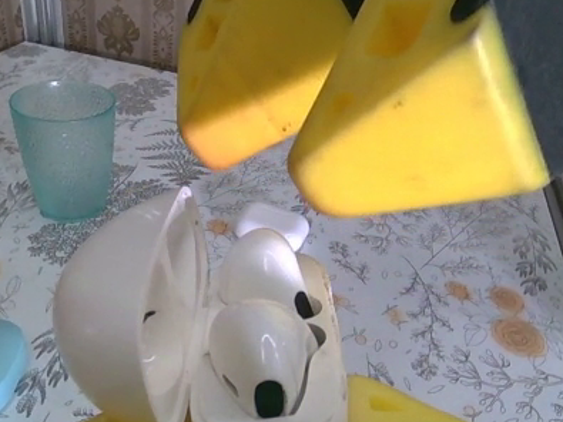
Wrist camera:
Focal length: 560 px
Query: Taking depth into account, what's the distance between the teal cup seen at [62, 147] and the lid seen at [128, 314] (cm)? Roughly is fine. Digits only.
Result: 37
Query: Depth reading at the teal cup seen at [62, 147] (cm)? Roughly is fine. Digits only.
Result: 40
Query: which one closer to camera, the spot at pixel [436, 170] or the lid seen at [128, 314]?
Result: lid seen at [128, 314]
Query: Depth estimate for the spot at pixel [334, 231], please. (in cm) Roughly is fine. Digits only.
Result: 49
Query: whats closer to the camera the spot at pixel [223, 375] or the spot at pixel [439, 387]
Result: spot at pixel [223, 375]
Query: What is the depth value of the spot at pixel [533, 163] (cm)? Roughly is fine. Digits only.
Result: 9
